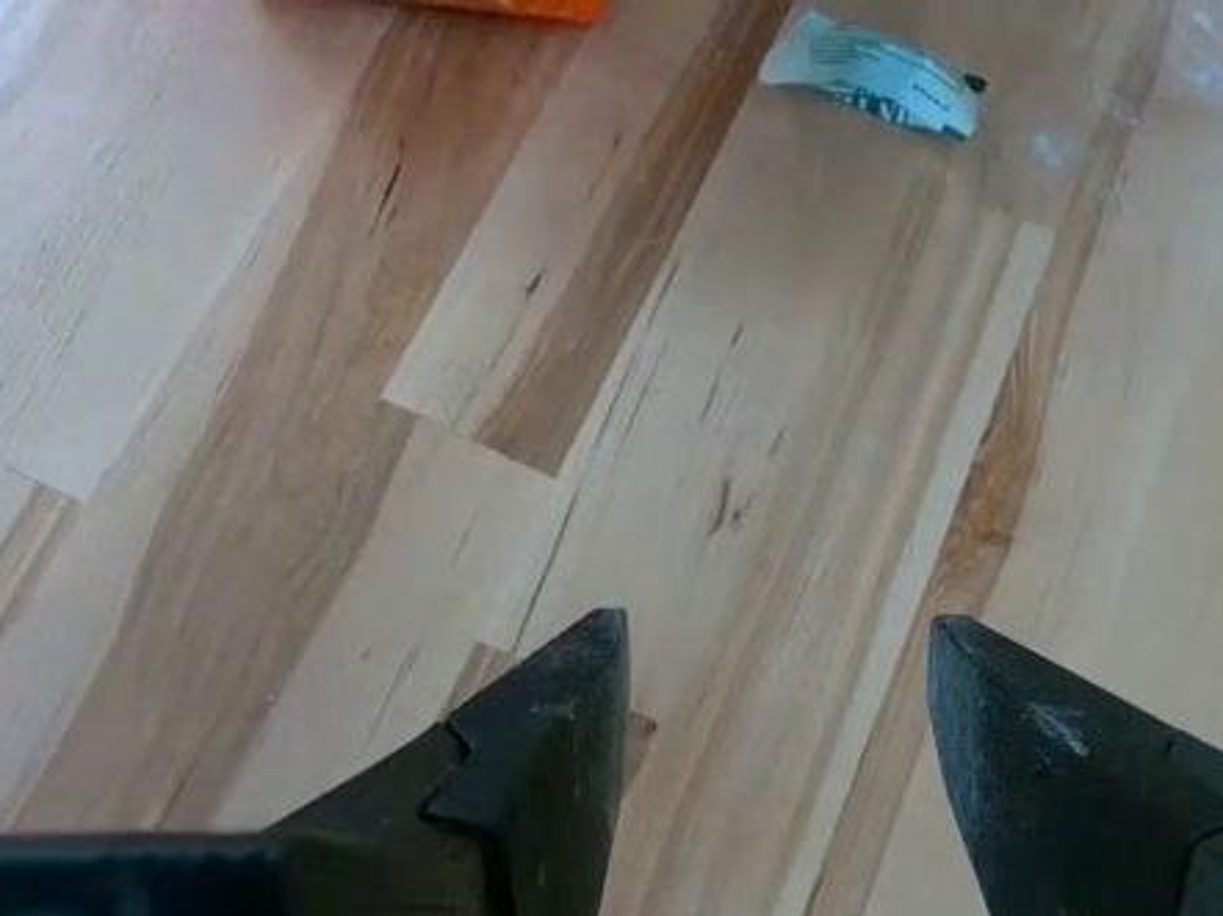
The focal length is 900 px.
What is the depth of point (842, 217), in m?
0.221
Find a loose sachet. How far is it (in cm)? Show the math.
Location: (870, 78)
Opposite edges: (773, 42), (979, 106)
Size in the image = sqrt((979 - 773)**2 + (106 - 42)**2) = 216 px
Actual size ~ 5.5 cm
Depth = focal length * actual size / size in the image = 900 * 5.5 / 216 = 22.9 cm
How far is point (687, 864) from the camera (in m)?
0.187
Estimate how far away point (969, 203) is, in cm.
22.6
